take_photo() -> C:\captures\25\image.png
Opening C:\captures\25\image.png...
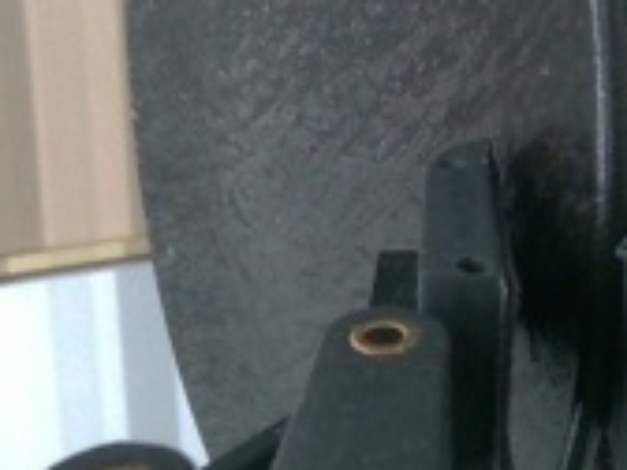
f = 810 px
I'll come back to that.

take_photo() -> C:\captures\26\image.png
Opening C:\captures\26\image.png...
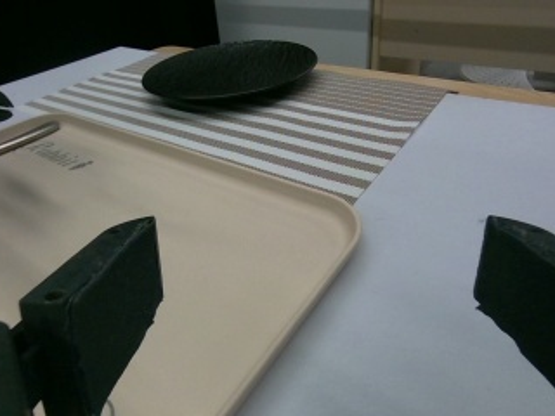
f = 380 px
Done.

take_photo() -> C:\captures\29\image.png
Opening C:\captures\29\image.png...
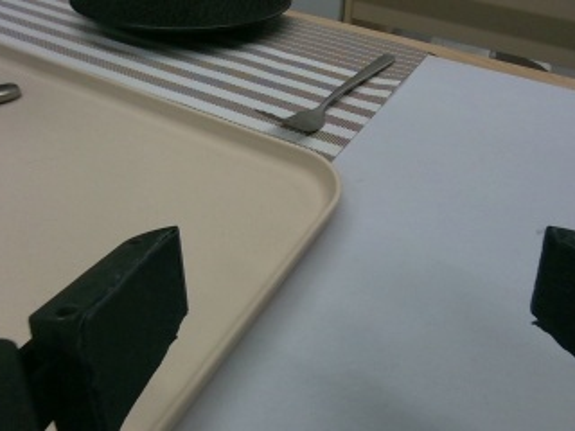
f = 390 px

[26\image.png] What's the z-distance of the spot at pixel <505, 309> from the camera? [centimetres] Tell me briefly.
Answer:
That's 8.7 cm.
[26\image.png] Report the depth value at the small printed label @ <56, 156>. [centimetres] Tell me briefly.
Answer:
Approximately 34.8 cm.
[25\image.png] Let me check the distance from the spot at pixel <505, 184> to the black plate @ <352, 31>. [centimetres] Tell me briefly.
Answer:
Straight line: 5.9 cm.
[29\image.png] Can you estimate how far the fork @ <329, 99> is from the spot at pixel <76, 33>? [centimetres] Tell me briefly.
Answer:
About 25.2 cm.
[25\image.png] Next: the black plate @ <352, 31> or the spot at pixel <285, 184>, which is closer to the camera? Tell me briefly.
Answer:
Looks like the black plate @ <352, 31>.
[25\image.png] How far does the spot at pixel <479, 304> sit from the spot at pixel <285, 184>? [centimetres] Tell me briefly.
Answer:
It's about 11.7 cm.
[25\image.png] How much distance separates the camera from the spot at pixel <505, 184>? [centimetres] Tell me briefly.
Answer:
It's 9.3 cm away.
